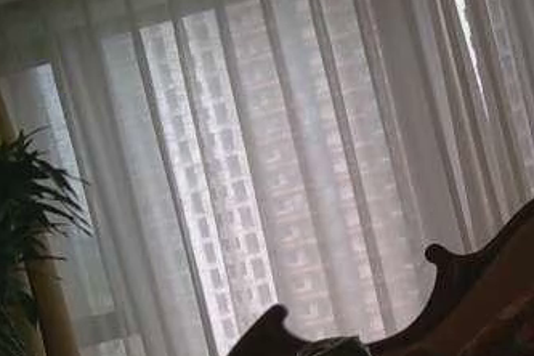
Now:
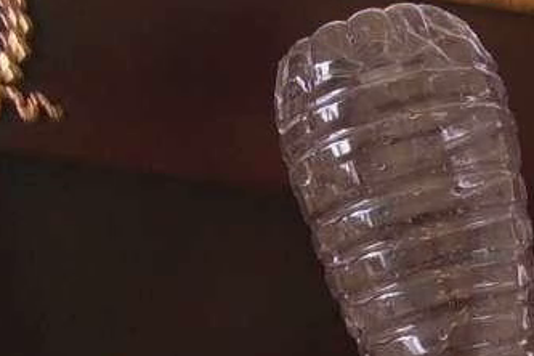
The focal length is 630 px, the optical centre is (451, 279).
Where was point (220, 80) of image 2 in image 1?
out of view
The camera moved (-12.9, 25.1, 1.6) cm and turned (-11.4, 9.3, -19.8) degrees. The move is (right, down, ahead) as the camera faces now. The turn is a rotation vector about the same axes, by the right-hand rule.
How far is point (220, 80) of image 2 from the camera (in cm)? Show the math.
Match in image 1: out of view, so can't triangulate
Depth ≈ 32.7 cm
